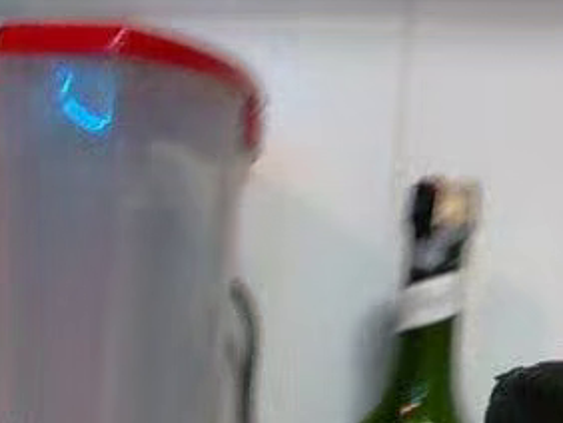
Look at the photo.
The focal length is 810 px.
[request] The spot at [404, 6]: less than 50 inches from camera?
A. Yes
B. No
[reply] A
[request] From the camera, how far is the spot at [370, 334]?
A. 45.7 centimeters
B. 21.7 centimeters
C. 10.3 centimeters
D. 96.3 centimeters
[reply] A
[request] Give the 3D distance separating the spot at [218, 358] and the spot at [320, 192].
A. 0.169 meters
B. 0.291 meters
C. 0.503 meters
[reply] A
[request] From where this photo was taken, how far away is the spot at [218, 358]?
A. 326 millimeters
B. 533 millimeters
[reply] A
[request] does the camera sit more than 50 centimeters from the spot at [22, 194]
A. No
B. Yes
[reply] A
